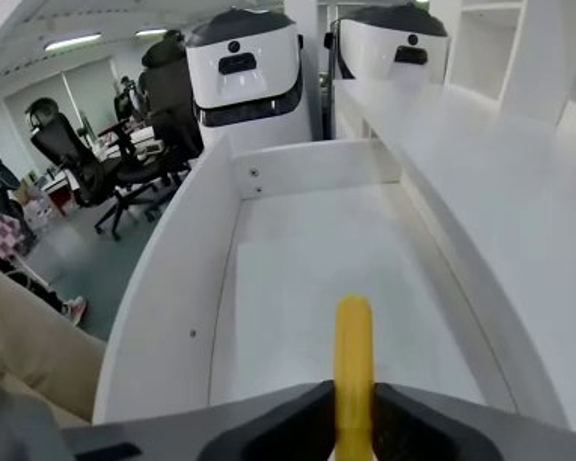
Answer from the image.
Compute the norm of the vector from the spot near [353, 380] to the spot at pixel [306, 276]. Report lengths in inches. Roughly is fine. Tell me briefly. roughly 7 inches
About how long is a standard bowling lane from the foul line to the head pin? It is about 18 metres, or 60 feet, long.
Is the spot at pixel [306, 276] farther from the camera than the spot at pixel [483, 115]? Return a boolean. false
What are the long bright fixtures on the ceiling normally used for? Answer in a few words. Lighting the room
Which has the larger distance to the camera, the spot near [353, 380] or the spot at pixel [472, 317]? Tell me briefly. The spot at pixel [472, 317], I'd say.
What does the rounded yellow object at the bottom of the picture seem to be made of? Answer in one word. Plastic
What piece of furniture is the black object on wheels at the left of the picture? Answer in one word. Chair
